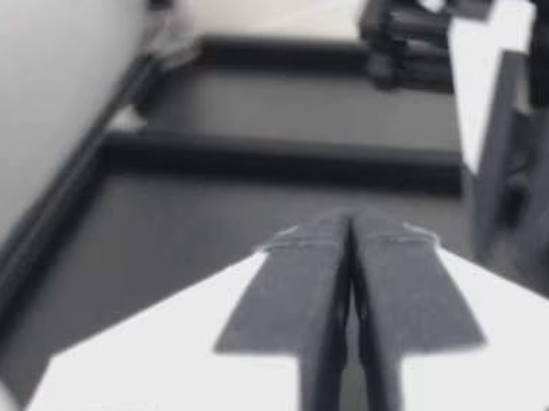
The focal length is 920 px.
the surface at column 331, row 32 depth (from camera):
29.0in
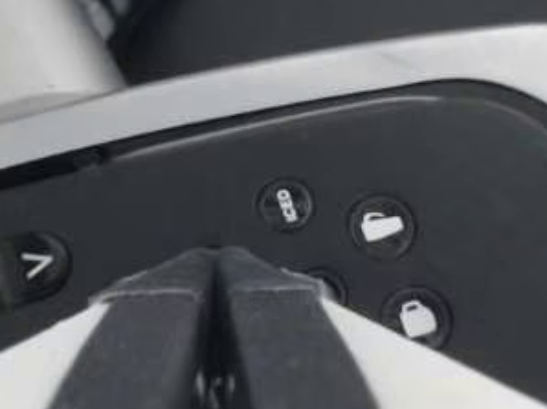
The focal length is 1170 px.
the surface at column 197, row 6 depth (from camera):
21.0in
